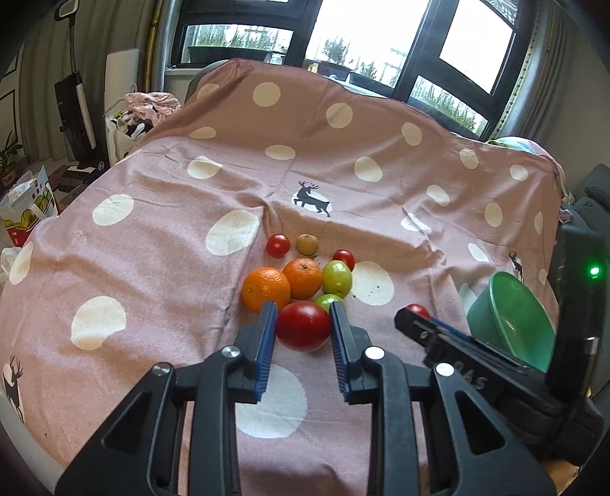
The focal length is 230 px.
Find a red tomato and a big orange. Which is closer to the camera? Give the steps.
Red tomato: at (304, 324), depth ≈ 10.2 cm
Big orange: at (304, 274), depth ≈ 22.6 cm
Compare the depths: 10.2 < 22.6
Closer to the camera: red tomato
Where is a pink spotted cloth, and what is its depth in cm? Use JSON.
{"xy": [130, 281], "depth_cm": 18.9}
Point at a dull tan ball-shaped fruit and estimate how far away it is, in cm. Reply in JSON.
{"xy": [308, 243], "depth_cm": 28.1}
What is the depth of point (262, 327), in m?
0.09
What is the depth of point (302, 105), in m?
0.48
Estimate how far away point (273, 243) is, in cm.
26.6
